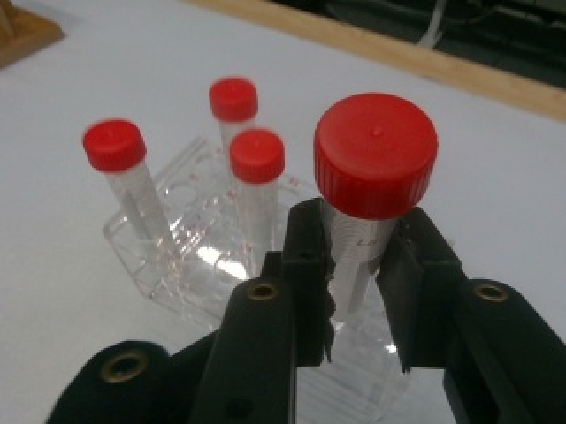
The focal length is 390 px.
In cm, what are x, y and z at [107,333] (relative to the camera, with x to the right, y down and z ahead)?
(-10.2, 7.1, 23.3)

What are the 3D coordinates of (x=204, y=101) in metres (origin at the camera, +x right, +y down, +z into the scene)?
(-0.072, -0.103, 0.366)

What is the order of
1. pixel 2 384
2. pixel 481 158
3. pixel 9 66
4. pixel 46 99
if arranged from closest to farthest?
pixel 2 384 → pixel 481 158 → pixel 46 99 → pixel 9 66

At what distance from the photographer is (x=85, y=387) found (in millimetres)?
54

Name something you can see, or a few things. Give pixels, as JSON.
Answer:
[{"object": "red-capped tube", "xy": [363, 219]}, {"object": "clear rack", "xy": [181, 272]}]

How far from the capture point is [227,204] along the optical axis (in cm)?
20.3

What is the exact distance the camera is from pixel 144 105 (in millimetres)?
363

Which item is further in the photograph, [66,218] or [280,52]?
[280,52]

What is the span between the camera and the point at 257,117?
1.157ft

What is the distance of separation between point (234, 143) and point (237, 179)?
0.013 metres

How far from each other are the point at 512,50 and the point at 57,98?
1.814 metres

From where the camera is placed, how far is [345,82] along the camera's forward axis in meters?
0.387

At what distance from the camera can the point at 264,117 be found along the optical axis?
35.3 cm

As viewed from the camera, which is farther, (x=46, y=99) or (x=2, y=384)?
(x=46, y=99)

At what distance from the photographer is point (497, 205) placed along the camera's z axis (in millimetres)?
287

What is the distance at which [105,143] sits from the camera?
5.78 inches

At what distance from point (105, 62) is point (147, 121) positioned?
0.108 m

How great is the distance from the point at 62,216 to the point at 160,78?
17.3 centimetres
